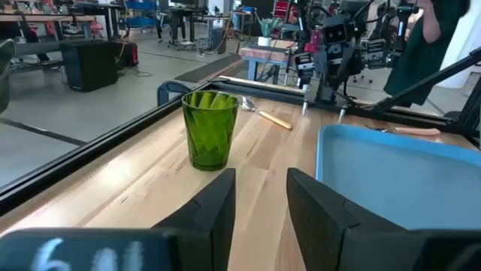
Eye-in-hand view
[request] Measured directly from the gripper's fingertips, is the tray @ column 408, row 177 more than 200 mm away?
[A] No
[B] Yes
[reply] [B] Yes
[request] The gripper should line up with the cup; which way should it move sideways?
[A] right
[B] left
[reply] [B] left
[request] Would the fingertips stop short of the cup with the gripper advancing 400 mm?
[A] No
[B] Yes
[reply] [A] No
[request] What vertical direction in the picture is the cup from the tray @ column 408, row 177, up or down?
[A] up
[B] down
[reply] [A] up
